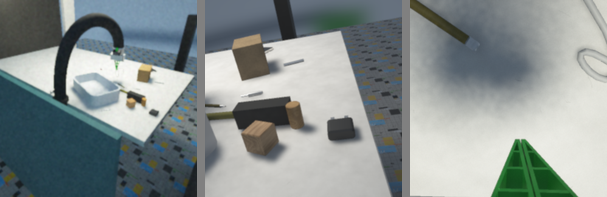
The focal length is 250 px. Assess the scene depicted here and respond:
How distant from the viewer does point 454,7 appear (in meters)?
0.18

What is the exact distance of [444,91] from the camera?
20.0 cm

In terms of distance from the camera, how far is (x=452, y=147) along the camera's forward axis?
21.4cm

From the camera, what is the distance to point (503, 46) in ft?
0.64

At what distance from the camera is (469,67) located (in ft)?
0.64

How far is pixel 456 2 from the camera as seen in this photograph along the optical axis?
18.2cm

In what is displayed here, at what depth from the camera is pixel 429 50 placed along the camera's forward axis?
19.0 cm

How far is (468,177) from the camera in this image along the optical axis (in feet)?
0.73

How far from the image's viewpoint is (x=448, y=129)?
0.686 feet
